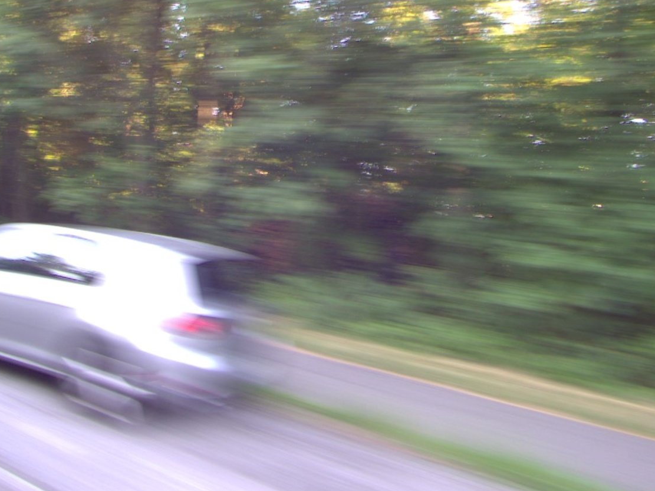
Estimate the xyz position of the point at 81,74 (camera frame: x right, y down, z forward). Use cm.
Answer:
(-559, -373, 1263)

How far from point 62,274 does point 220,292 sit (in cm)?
140

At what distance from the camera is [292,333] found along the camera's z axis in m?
8.60

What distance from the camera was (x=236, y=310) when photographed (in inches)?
192

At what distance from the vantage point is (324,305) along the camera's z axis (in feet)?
32.7

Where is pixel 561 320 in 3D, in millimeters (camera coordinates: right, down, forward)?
(3176, 988, 8388)

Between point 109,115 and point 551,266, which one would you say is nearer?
point 551,266

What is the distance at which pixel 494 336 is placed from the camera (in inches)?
347

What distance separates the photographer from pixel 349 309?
976 cm

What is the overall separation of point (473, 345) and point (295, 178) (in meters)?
4.28

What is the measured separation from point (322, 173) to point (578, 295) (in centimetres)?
437

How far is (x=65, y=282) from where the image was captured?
4755mm

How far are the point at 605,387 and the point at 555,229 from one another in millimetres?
2008

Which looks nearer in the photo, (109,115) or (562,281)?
(562,281)

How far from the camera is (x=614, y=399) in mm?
7519

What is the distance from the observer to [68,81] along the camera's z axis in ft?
37.7

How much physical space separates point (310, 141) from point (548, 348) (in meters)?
5.20

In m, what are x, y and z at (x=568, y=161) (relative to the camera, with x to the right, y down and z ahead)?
(3.08, -1.06, 7.86)

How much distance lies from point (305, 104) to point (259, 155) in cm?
161

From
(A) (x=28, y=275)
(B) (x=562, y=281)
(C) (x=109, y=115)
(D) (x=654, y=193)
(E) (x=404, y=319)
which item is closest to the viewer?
(A) (x=28, y=275)

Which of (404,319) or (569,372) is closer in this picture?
(569,372)

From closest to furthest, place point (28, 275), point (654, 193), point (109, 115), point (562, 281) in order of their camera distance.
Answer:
point (28, 275) → point (654, 193) → point (562, 281) → point (109, 115)

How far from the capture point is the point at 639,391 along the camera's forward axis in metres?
7.75
